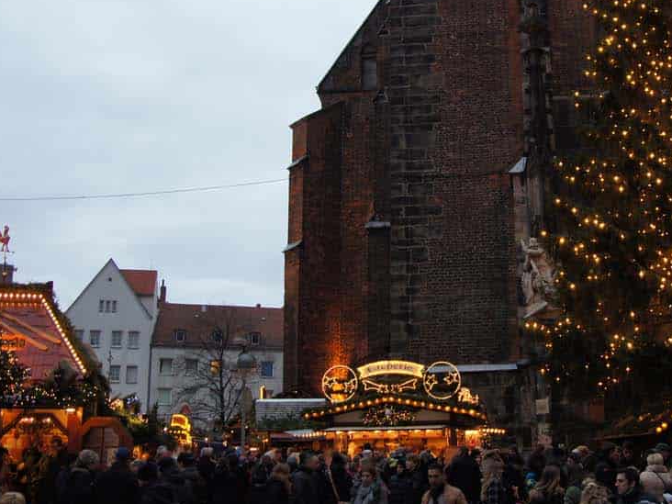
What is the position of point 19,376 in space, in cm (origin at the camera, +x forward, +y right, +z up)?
(1599, -495, -195)

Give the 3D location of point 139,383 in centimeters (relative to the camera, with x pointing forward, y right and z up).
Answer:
(7420, -1443, -965)

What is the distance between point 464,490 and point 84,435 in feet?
22.4

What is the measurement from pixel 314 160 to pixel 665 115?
13.7 m

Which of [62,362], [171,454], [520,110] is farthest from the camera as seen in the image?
[520,110]

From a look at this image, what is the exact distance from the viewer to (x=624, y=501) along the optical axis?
779 centimetres

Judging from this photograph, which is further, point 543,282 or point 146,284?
point 146,284

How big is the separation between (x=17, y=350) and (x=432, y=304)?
1064 cm

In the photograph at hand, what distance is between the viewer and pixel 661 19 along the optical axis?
19054mm

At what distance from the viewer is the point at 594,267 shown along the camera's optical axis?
1834 cm

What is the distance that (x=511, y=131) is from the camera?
25025mm

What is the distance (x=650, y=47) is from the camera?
19038mm

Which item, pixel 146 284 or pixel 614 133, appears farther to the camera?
pixel 146 284

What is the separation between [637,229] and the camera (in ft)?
59.0

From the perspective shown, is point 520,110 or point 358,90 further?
point 358,90

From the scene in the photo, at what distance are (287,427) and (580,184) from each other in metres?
7.97

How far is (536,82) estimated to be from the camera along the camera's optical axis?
2398 centimetres

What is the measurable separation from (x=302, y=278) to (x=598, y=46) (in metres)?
12.3

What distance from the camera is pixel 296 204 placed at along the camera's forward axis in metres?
30.5

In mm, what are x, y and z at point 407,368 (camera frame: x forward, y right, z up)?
(20104, 1474, -2392)

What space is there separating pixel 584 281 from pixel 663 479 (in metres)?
10.4

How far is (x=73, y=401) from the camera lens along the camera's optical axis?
1621cm

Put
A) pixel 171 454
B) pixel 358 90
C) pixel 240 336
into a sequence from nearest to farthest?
pixel 171 454
pixel 358 90
pixel 240 336
